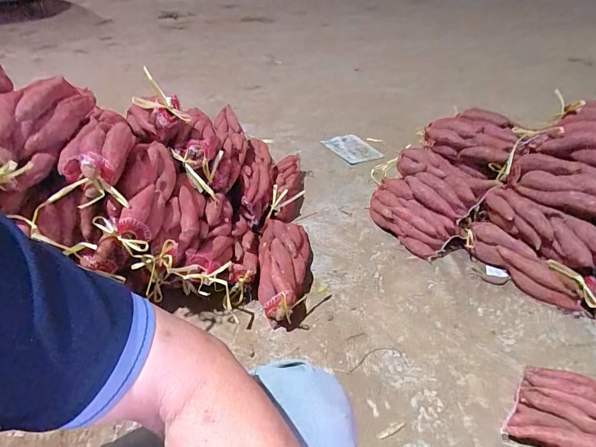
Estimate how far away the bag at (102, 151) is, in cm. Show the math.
Opposite edges: (104, 109), (70, 183)
Real size ≈ 18.4 cm
Size in pixels = √((104 - 70)² + (183 - 109)²) = 81 px
Focal length ≈ 360 px
Depth = focal length · real size / size in pixels = 360 · 18.4 / 81 = 81.8 cm
